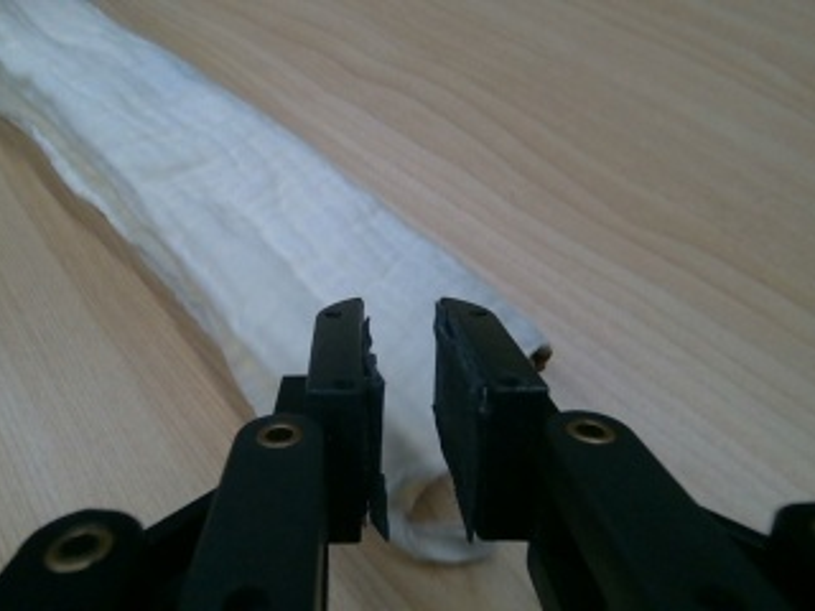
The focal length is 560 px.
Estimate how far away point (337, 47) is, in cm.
25.8
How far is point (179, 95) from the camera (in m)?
0.223
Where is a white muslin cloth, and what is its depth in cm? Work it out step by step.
Location: (268, 243)
Edges: (190, 310), (328, 164)
Size in pixels = sqrt((328 - 190)**2 + (310 - 164)**2) = 201 px
Real size ~ 6.9 cm
Depth = focal length * real size / size in pixels = 560 * 6.9 / 201 = 19.2 cm
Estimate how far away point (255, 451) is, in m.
0.066
